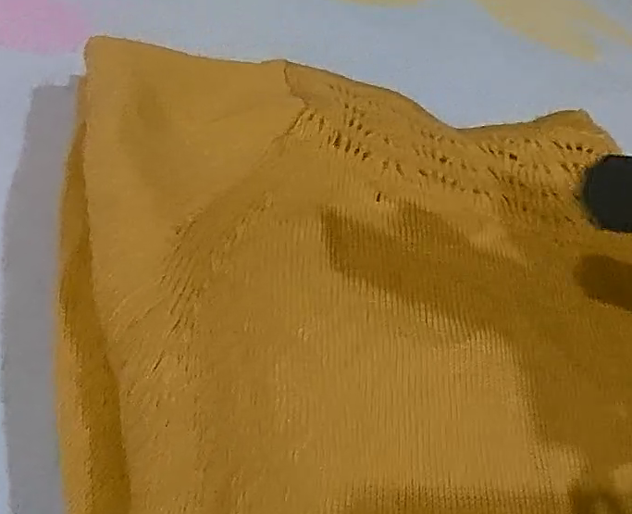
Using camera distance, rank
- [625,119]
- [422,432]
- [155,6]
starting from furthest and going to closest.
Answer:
[625,119]
[155,6]
[422,432]

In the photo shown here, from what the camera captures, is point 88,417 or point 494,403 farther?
point 494,403

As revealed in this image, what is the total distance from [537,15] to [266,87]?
0.270m

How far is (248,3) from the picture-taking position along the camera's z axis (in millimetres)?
307

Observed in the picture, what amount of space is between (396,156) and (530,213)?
1.73 inches

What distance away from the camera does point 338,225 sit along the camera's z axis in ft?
0.579

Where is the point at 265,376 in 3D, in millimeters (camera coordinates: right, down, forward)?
(-11, 25, 142)

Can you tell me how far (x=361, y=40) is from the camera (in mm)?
312

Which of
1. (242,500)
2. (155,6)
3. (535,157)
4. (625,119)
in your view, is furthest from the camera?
(625,119)

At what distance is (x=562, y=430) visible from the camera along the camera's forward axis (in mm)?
162

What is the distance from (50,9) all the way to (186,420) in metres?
0.211

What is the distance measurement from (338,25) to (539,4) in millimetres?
184

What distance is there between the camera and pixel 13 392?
0.490 ft

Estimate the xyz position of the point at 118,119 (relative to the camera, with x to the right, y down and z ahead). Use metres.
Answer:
(-0.051, -0.038, 0.176)

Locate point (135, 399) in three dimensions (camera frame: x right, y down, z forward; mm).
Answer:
(-36, 27, 130)

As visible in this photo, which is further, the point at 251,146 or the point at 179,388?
the point at 251,146

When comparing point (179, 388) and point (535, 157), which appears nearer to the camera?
point (179, 388)

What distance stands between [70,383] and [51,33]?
0.173m

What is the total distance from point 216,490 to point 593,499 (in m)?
0.093

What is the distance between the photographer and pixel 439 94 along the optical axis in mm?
300

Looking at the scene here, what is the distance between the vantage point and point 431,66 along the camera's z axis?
1.039ft

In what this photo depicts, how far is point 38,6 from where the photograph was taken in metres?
0.265

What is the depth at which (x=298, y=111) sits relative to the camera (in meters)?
0.207
